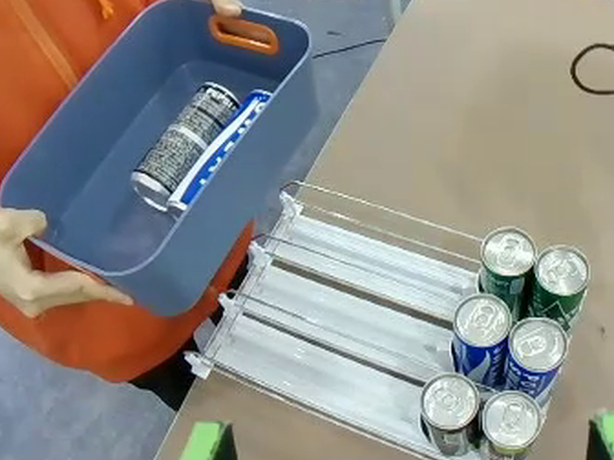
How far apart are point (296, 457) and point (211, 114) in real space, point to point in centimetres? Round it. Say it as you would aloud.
thirty-six centimetres
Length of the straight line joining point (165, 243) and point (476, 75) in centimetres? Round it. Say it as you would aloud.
fifty-seven centimetres
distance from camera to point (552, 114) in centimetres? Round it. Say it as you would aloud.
eighty-three centimetres
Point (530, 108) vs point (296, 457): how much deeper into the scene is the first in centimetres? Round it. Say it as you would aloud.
seventeen centimetres
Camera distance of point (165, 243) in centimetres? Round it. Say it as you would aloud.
fifty centimetres
